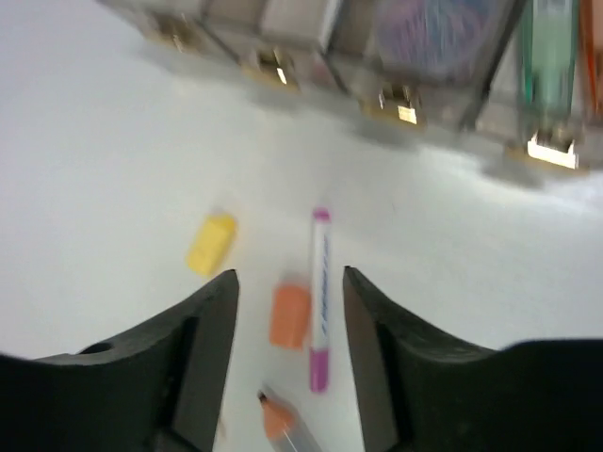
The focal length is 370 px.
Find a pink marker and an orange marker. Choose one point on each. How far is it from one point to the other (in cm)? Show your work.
Pink marker: pixel (321, 235), depth ≈ 25.2 cm
Orange marker: pixel (287, 437), depth ≈ 25.3 cm
Difference across the image ≈ 14.0 cm
Depth difference = 25.3 − 25.2 = 0.1 cm
Straight-line distance = √(difference across the image² + depth difference²) = √(14.0² + 0.1²) = 14.0 cm
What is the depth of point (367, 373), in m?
0.09
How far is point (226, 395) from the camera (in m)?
0.27
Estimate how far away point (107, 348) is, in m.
0.07
